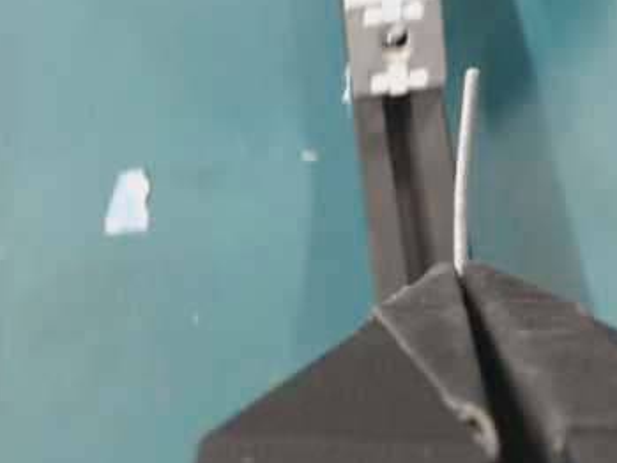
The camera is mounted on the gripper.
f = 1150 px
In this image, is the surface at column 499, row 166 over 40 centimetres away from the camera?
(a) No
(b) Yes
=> (a) No
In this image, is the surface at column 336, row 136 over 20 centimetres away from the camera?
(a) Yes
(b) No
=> (a) Yes
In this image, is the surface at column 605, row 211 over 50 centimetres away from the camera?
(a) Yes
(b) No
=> (b) No
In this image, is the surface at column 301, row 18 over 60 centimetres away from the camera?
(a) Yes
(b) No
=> (b) No
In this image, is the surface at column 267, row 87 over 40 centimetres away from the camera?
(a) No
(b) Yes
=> (a) No
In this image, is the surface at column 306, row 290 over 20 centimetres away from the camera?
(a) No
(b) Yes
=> (b) Yes
